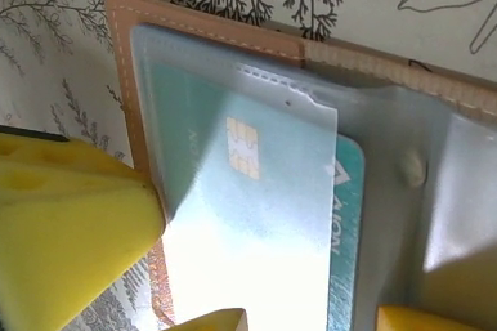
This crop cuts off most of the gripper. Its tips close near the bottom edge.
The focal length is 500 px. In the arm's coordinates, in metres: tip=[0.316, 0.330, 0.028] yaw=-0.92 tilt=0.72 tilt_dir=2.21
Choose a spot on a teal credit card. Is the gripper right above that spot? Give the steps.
Teal credit card: pixel (349, 165)
Spot straight below the gripper: (339, 306)
Offset right in the image ≈ 0.002 m
Offset up in the image ≈ 0.032 m
Image right, in the arm's axes = (cos(yaw), sin(yaw)) = (cos(-0.92), sin(-0.92)) = (0.606, -0.796)
Image up, in the arm's axes = (-sin(yaw), cos(yaw)) = (0.796, 0.606)
Move = offset right × image right + offset up × image up = 0.002 × (0.606, -0.796) + 0.032 × (0.796, 0.606) = (0.027, 0.018) m
Target = tip + move = (0.316, 0.330) + (0.027, 0.018) = (0.343, 0.348) m
Distance to move = √(0.027² + 0.018²) = 0.032 m
Lined up (within 0.02 m)? 0.032 ≥ 0.02, so no
